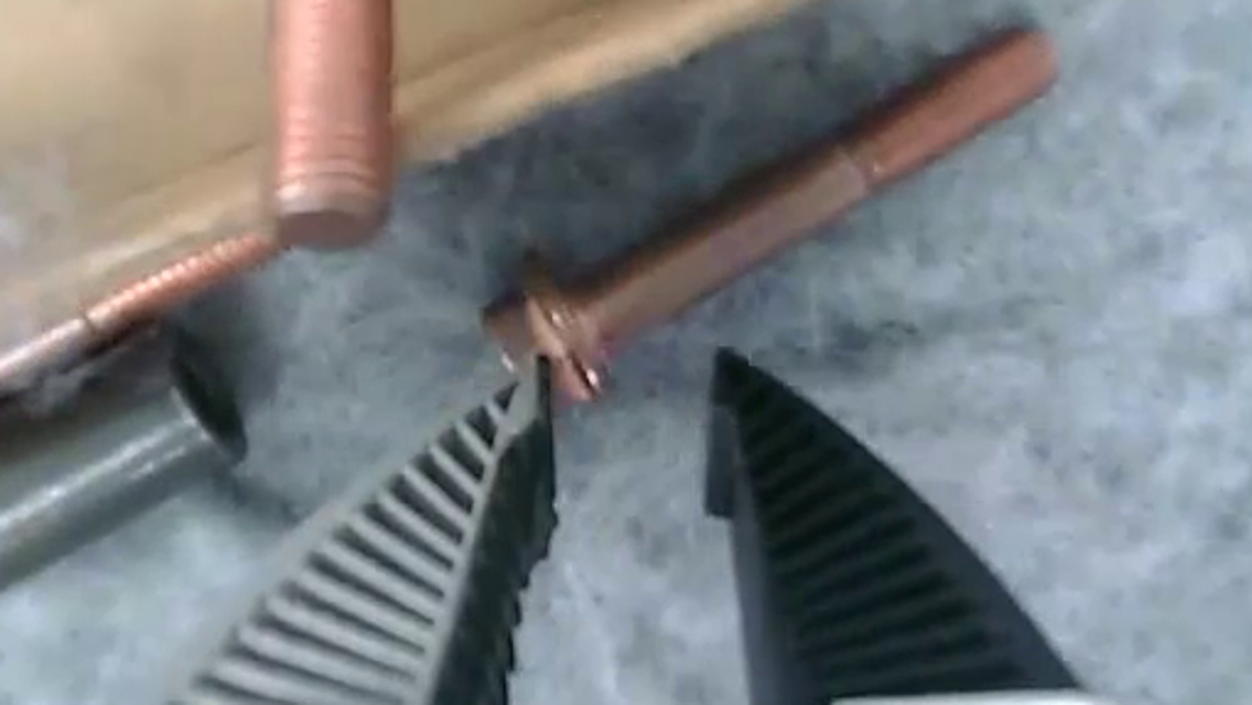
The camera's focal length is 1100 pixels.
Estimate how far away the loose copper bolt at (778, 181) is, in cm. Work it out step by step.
True span ≈ 7.0 cm
Endpoints: (513, 362), (1002, 30)
Span in pixels = √((1002 − 513)² + (362 − 30)²) = 591 px
Depth = focal length × true span ÷ span in pixels = 1100 × 7.0 ÷ 591 = 13.0 cm
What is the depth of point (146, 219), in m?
0.09
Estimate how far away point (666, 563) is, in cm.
13.7
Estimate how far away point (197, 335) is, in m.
0.13
